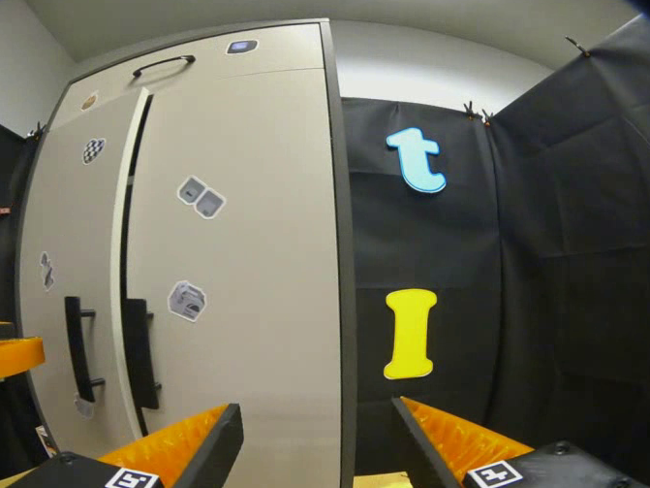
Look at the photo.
### At what distance from the camera does the surface at column 263, row 58 appear?
377 mm

### Need depth of the surface at column 84, row 294 from the camera.
259 mm

### i need the depth for the surface at column 132, row 171
342 mm

### How big is the depth gap between the surface at column 104, row 68 and the surface at column 230, row 244?
78 mm

### Does the camera see the surface at column 341, row 165 at a greater distance than the surface at column 474, row 331? Return a boolean.
false

